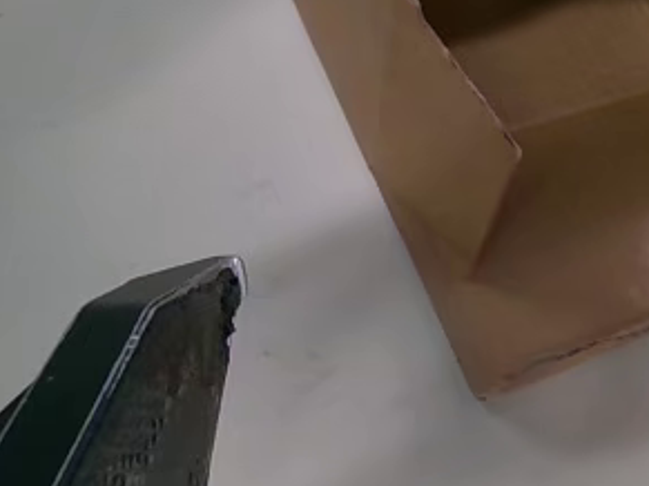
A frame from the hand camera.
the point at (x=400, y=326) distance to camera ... 8.6 in
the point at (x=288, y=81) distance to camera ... 10.2 in
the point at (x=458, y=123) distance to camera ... 7.1 in
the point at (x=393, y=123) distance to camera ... 8.5 in
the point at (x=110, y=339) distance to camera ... 2.9 in
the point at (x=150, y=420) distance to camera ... 3.0 in
